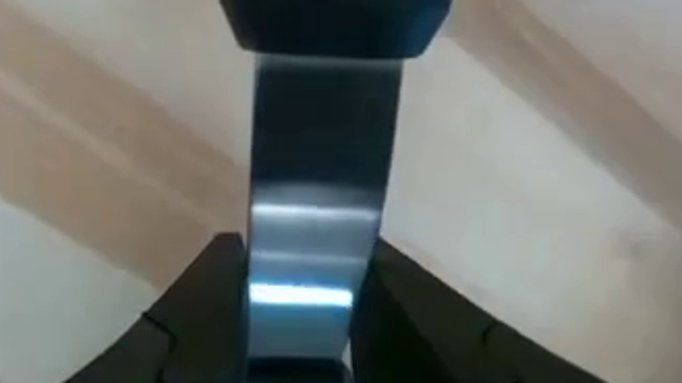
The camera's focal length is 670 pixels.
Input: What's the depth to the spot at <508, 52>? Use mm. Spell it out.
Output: One hundred eighty-one millimetres
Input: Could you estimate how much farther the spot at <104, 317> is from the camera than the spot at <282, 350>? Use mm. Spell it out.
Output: Sixty-one millimetres
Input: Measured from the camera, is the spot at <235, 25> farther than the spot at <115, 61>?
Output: No
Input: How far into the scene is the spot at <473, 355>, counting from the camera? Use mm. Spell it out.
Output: Sixty-nine millimetres
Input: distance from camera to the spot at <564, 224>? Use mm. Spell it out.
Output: Two hundred millimetres
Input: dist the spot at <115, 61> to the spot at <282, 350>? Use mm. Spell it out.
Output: Eighty-two millimetres
